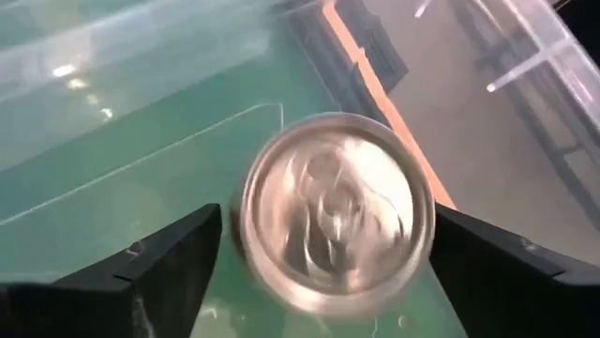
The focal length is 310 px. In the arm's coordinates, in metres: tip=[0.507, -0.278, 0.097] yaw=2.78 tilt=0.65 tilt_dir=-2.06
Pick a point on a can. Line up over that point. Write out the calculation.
Can: pixel (334, 216)
Where the gripper would land: (329, 221)
Error right in the image ≈ 0.000 m
Error up in the image ≈ 0.001 m
Image right, in the arm's axes = (cos(yaw), sin(yaw)) = (cos(2.78), sin(2.78)) = (-0.935, 0.354)
Image up, in the arm's axes = (-sin(yaw), cos(yaw)) = (-0.354, -0.935)
Move = error right · image right + error up · image up = 0.000 · (-0.935, 0.354) + 0.001 · (-0.354, -0.935) = (0.000, -0.001) m
Goal = tip + move = (0.507, -0.278) + (0.000, -0.001) = (0.507, -0.279) m
Distance to move = √(0.000² + (-0.001)²) = 0.001 m
Already lined up (within 0.02 m)? 0.001 < 0.02, so yes
